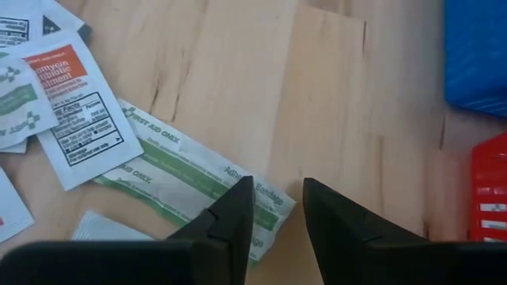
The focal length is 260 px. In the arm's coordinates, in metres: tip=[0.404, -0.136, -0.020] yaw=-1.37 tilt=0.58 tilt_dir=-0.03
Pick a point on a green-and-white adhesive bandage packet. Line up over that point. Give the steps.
Green-and-white adhesive bandage packet: pixel (180, 176)
Where the gripper would land: (279, 186)
Offset right in the picture ~ -0.041 m
Offset up in the picture ~ 0.004 m
Picture right, in the arm's axes = (cos(yaw), sin(yaw)) = (cos(-1.37), sin(-1.37)) = (0.199, -0.980)
Picture up, in the arm's axes = (-sin(yaw), cos(yaw)) = (0.980, 0.199)
Move = offset right * picture right + offset up * picture up = -0.041 * (0.199, -0.980) + 0.004 * (0.980, 0.199) = (-0.004, 0.041) m
Goal = tip + move = (0.404, -0.136) + (-0.004, 0.041) = (0.400, -0.095) m
Distance to move = sqrt((-0.004)**2 + 0.041**2) = 0.041 m
Lined up before moving (within 0.02 m)? 0.041 >= 0.02, so no
